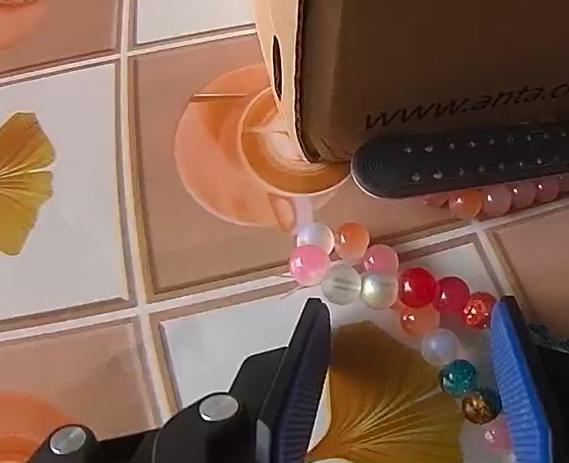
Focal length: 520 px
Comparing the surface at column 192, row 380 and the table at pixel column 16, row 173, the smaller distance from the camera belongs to the surface at column 192, row 380.
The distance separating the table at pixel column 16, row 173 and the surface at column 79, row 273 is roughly 4.6cm.
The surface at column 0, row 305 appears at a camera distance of 13.8cm.
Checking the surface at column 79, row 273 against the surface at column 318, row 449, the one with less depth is the surface at column 318, row 449.
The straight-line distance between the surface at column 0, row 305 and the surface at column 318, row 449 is 10.0cm.
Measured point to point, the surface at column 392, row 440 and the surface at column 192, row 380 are 5.3cm apart.
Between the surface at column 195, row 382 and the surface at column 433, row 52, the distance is 10.4cm.
